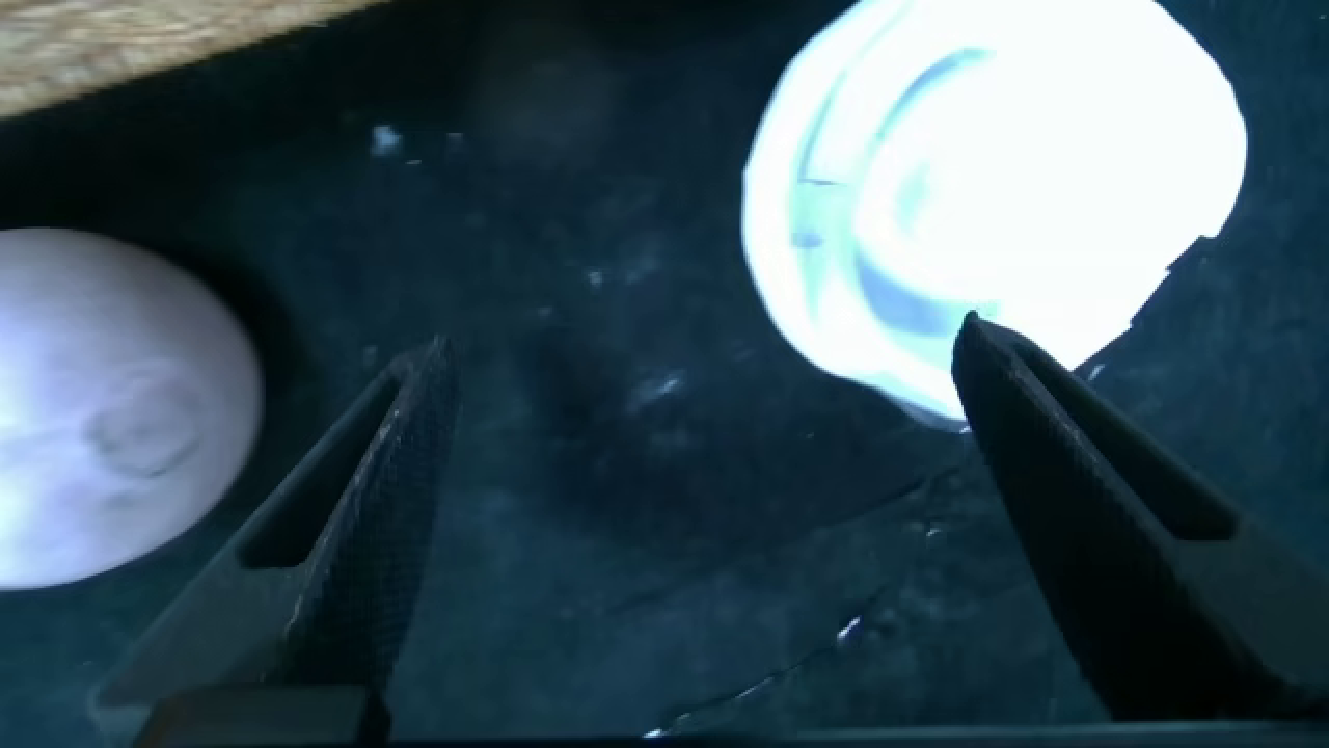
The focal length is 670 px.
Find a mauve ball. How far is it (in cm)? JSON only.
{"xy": [131, 381], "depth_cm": 11.9}
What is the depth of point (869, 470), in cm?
20.1
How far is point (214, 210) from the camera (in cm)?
15.0
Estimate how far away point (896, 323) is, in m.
0.177
